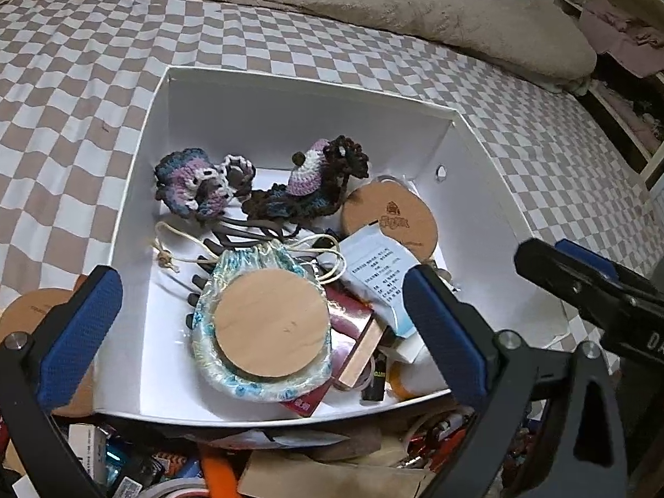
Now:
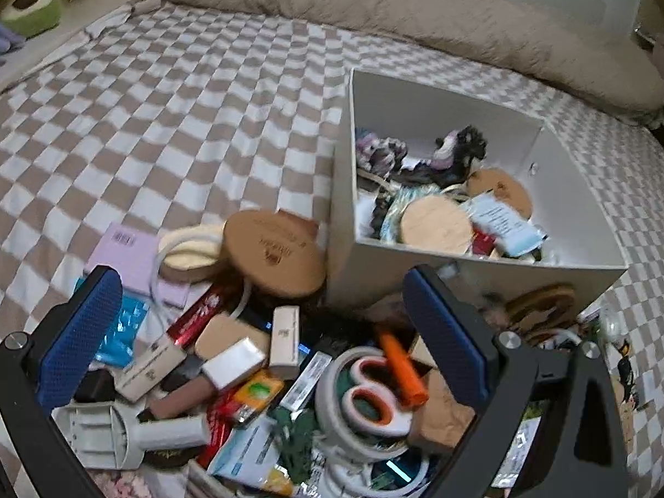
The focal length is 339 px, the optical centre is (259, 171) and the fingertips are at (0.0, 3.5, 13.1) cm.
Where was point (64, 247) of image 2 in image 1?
out of view
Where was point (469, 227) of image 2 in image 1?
[329, 308]
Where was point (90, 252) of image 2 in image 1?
out of view
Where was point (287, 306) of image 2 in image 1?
[81, 425]
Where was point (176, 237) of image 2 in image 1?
out of view
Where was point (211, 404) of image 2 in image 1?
out of view
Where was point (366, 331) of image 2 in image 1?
[190, 444]
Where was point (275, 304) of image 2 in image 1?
[67, 421]
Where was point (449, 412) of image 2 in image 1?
out of view
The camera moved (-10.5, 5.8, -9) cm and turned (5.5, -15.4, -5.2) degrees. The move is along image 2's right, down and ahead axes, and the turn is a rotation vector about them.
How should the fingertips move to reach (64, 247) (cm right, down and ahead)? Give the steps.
In image 1: out of view, so can't triangulate
Estimated depth ≈ 27.5 cm
Right of the camera ≈ -18.4 cm
Down from the camera ≈ 7.2 cm
From the fingertips = (right, down, depth) - fingertips = (-18.4, 7.2, 27.5) - (0.0, 3.5, 13.1) = (-18.4, 3.7, 14.4) cm
Would closing now pinch that exact spot? no
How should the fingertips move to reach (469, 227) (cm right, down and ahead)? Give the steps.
In image 1: (329, 308)
Lens distortion: noticeable, but triangulation still works here
Without the rotation = (329, 308) rotated by (-5.5, 15.4, 5.2) degrees = (422, 375)
Disparity in y = 375 - 227 = 148 px
Pixels from centre = 375 - 171 = 204 px
Depth = (focal length · move down - pixels from centre · move ahead) / disparity = (339 · 5.8 - 204 · (-9)) / 148 = (1966.2 - (-1836)) / 148 = 3802.2 / 148 = 25.7 cm
Right of the camera ≈ 18.8 cm
Down from the camera ≈ 5.0 cm
From the fingertips = (right, down, depth) - fingertips = (18.8, 5.0, 25.7) - (0.0, 3.5, 13.1) = (18.8, 1.5, 12.6) cm
Would closing now pinch that exact spot? no
